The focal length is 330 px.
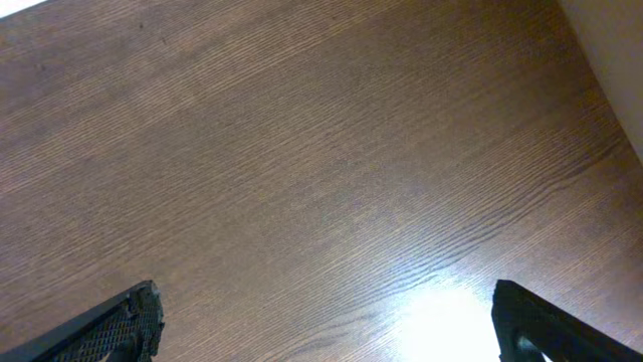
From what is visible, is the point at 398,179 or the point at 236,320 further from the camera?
the point at 398,179

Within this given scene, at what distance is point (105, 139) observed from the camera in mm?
302

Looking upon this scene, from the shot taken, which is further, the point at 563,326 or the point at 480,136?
the point at 480,136

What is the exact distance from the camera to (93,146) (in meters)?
0.300

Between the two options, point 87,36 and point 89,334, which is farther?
point 87,36

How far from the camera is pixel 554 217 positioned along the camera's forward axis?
1.187 feet

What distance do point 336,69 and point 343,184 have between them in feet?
0.388

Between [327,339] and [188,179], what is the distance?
20.6 cm

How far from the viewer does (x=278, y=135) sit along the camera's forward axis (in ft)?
1.063

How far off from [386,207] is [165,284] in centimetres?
22.6

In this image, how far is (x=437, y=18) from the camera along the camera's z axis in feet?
1.164

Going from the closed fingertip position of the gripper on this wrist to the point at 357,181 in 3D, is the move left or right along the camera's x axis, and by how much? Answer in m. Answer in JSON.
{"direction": "right", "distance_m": 0.039}

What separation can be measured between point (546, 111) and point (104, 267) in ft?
1.597

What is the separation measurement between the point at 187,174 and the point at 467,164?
0.289 metres

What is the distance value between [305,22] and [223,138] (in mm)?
146

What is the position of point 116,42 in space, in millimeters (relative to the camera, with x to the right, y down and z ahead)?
(-193, -130, 307)

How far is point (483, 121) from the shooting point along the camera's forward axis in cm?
35.6

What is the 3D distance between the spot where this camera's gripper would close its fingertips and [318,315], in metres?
0.246

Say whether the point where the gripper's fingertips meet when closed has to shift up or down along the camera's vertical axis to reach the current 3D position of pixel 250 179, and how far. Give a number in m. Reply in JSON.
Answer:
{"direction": "up", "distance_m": 0.035}

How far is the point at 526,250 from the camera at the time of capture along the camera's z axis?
355 mm

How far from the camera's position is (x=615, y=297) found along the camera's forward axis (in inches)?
14.46

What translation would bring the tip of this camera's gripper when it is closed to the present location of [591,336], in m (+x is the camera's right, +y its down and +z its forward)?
(0.054, -0.004, -0.031)

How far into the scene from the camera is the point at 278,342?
0.314 meters

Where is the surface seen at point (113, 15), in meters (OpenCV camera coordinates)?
(-0.196, -0.157, 0.308)

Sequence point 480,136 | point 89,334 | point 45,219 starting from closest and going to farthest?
point 89,334 < point 45,219 < point 480,136

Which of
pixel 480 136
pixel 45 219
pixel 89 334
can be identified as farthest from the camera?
pixel 480 136

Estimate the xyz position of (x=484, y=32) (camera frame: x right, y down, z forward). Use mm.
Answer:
(186, -165, 362)
